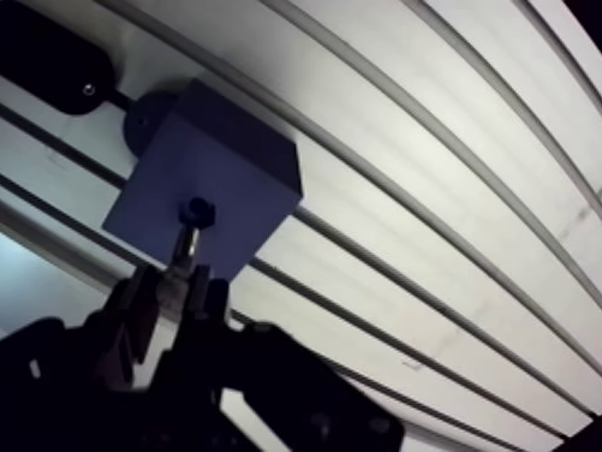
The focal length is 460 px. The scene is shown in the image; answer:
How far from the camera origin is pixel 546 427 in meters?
0.487

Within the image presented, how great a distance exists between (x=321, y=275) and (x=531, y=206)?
0.166 meters

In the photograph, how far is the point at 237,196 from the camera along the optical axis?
0.217m

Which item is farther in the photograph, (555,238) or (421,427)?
(421,427)

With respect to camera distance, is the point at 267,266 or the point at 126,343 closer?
the point at 126,343

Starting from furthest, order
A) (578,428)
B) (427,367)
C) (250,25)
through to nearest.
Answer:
(578,428)
(427,367)
(250,25)

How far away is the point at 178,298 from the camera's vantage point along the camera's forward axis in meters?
0.169

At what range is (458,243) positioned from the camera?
1.086 feet

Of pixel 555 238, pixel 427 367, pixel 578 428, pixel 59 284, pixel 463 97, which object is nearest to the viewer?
pixel 463 97

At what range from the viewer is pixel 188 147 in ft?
0.663

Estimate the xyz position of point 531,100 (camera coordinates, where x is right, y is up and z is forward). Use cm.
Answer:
(15.3, 8.2, 26.8)

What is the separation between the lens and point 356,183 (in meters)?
0.295

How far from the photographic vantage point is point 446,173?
0.294 metres

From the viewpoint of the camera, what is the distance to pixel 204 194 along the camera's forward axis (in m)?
0.215

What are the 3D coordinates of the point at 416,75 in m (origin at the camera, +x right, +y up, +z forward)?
(0.070, 0.090, 0.259)

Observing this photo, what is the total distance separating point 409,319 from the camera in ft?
1.179

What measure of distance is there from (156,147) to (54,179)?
0.418ft

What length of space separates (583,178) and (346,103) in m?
0.198

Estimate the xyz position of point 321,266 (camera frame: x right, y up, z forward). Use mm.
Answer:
(15, -29, 328)

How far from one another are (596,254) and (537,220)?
0.079 meters

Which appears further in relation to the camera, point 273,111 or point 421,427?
point 421,427

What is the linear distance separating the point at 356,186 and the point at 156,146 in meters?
0.140
